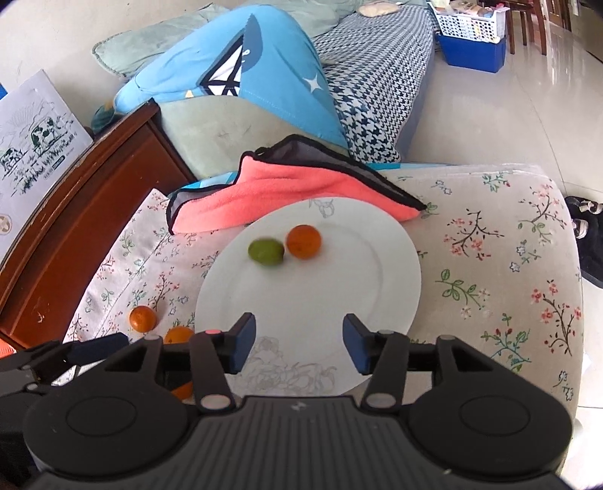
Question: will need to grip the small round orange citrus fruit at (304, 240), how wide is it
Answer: 0.031 m wide.

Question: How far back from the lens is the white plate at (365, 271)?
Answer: That's 0.226 m.

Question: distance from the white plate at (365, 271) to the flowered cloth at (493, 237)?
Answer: They're about 0.121 m apart.

